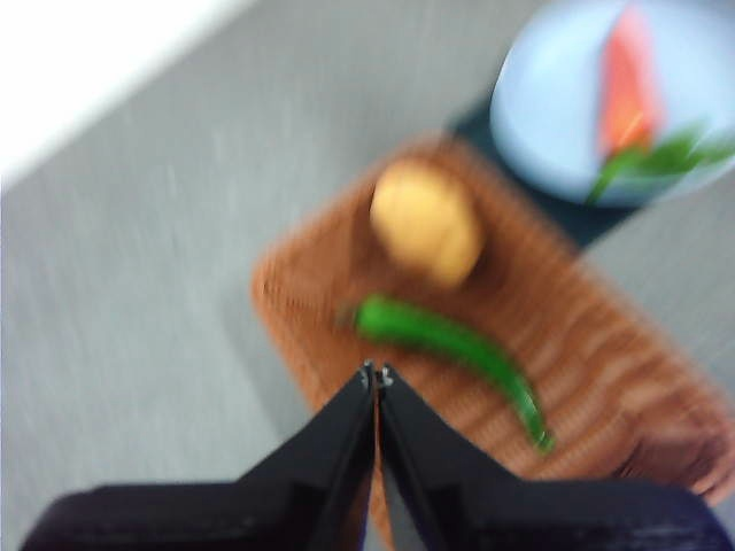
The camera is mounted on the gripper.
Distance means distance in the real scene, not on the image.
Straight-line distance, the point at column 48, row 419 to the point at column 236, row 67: 429 mm.
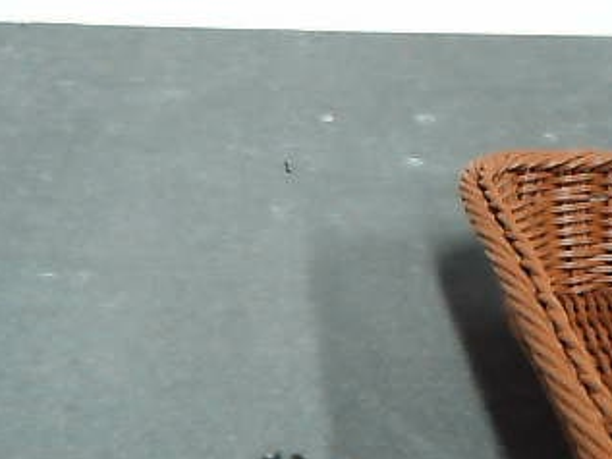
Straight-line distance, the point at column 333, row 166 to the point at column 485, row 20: 309 mm.
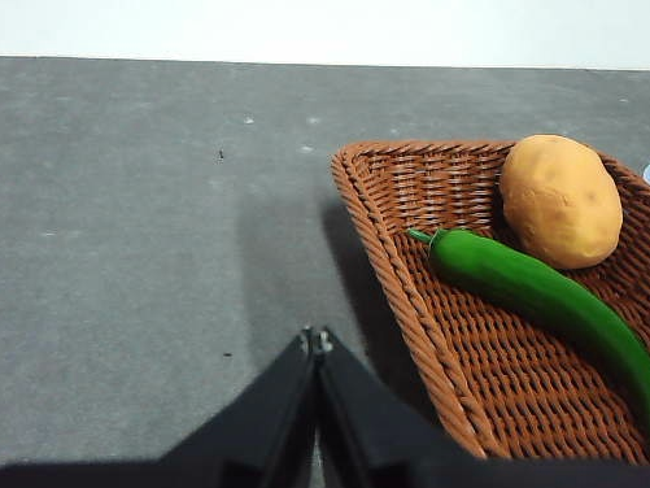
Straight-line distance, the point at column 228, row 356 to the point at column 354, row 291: 91 mm.
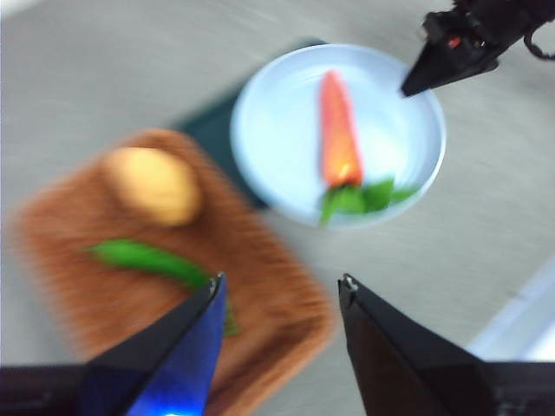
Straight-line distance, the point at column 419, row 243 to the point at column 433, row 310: 74 mm.
